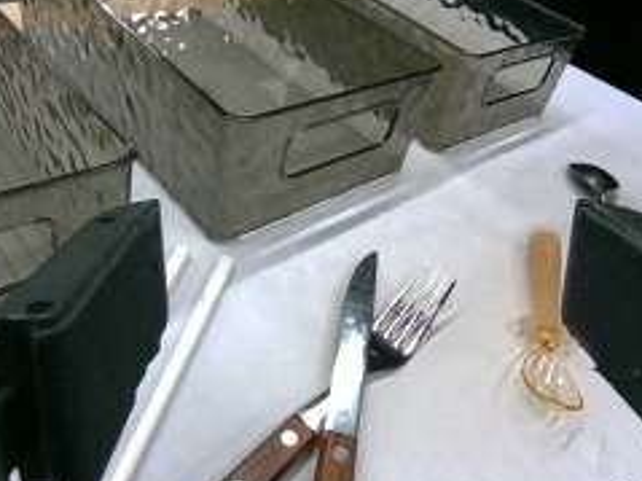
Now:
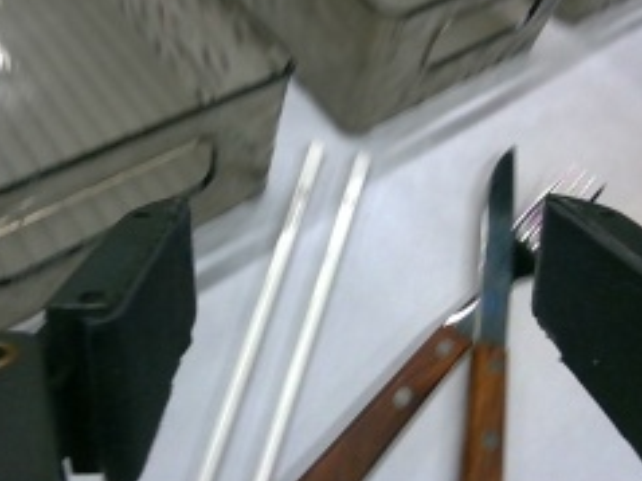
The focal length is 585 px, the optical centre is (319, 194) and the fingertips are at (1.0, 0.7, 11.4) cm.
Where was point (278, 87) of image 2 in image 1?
[121, 172]
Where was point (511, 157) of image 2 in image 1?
[374, 260]
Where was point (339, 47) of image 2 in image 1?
[201, 155]
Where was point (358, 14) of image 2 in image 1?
[212, 121]
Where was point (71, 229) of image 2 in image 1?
out of view
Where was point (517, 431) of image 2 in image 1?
out of view
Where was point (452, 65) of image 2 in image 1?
[316, 177]
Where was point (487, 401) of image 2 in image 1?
out of view
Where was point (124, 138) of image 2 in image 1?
out of view
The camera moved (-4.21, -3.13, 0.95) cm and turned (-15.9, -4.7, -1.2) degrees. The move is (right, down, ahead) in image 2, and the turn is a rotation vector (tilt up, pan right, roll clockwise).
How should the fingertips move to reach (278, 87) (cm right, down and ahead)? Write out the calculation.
Same point in image 1: (121, 172)
Lens distortion: small
With the camera's turn undone = (121, 172) rotated by (15.9, 4.7, 1.2) degrees = (167, 2)
Shift in x = 167 - 278 = -111 px
Pixels from centre = 167 - 319 = -152 px
Depth = (focal length * move right - pixels from centre * move ahead) / shift = (585 * (-4.21) - (-152) * 0.95) / (-111) = (-2462.85 - (-144.4)) / (-111) = -2318.45 / (-111) = 20.9 cm
Right of the camera = (x - centre x) * depth / focal length = (278 - 319) * 20.9 / 585 = -1.5 cm
Down from the camera = (y - centre y) * depth / focal length = (87 - 194) * 20.9 / 585 = -3.8 cm
From the fingertips = (right, down, depth) - fingertips = (-1.5, -3.8, 20.9) - (1.0, 0.7, 11.4) = (-2.5, -4.5, 9.5) cm
Would closing now pinch that exact spot? no
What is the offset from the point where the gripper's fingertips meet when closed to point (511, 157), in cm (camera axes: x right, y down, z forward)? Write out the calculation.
Same point in image 1: (374, 260)
Lens distortion: small
With the camera's turn undone = (374, 260) rotated by (15.9, 4.7, 1.2) degrees = (424, 98)
Shift in x = 424 - 511 = -87 px
Pixels from centre = 424 - 319 = 105 px
Depth = (focal length * move right - pixels from centre * move ahead) / shift = (585 * (-4.21) - 105 * 0.95) / (-87) = (-2462.85 - 99.75) / (-87) = -2562.6 / (-87) = 29.5 cm
Right of the camera = (x - centre x) * depth / focal length = (511 - 319) * 29.5 / 585 = 9.7 cm
Down from the camera = (y - centre y) * depth / focal length = (157 - 194) * 29.5 / 585 = -1.9 cm
From the fingertips = (right, down, depth) - fingertips = (9.7, -1.9, 29.5) - (1.0, 0.7, 11.4) = (8.7, -2.6, 18.1) cm
Would closing now pinch that exact spot? no
